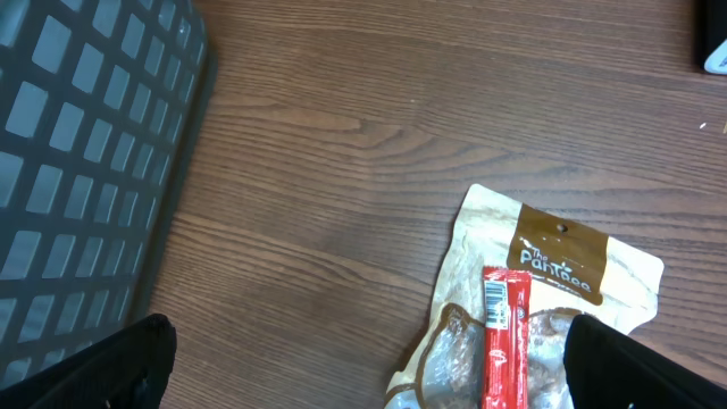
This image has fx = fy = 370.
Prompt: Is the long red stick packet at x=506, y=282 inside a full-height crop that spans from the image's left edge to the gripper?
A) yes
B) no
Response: B) no

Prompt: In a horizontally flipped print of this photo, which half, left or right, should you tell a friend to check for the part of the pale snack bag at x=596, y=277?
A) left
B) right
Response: A) left

